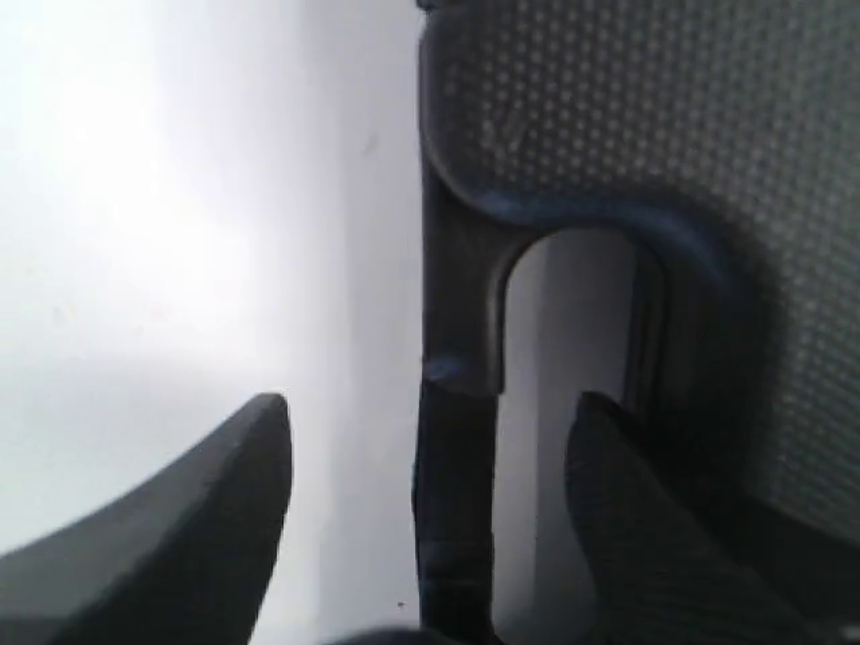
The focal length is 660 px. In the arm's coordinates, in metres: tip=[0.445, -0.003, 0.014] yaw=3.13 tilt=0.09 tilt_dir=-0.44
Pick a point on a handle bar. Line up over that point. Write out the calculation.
Handle bar: at (457, 337)
Where the gripper would land: (436, 469)
Offset right in the picture ≈ 0.004 m
Offset up in the picture ≈ 0.026 m
Picture right, in the arm's axes = (cos(yaw), sin(yaw)) = (cos(3.13), sin(3.13)) = (-1.000, 0.012)
Picture up, in the arm's axes = (-sin(yaw), cos(yaw)) = (-0.012, -1.000)
Move = offset right · picture right + offset up · picture up = 0.004 · (-1.000, 0.012) + 0.026 · (-0.012, -1.000) = (-0.004, -0.026) m
Target = tip + move = (0.445, -0.003) + (-0.004, -0.026) = (0.441, -0.029) m
Distance to move = √((-0.004)² + (-0.026)²) = 0.026 m
Lined up already (within 0.02 m)? 0.026 ≥ 0.02, so no
